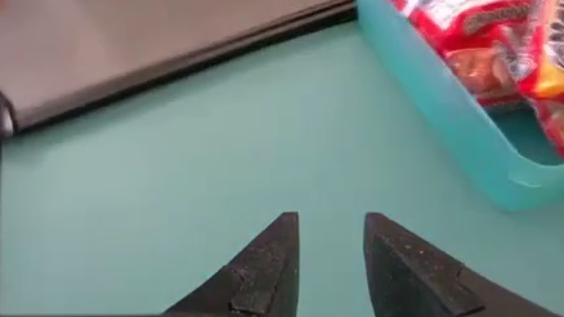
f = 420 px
Q1. I want to know how far the point at (156,248) is from the camera.
A1. about 296 millimetres

Q2. The point at (451,111) is how far from the point at (442,232)?
A2. about 83 millimetres

Q3. Where along the depth axis is the point at (40,111), counting from the camera?
A3. about 374 millimetres

Q4. Which is nearer in depth, the point at (85,103) or the point at (442,232)?
A4. the point at (442,232)

Q5. what depth is the point at (336,190) at
A5. about 304 millimetres

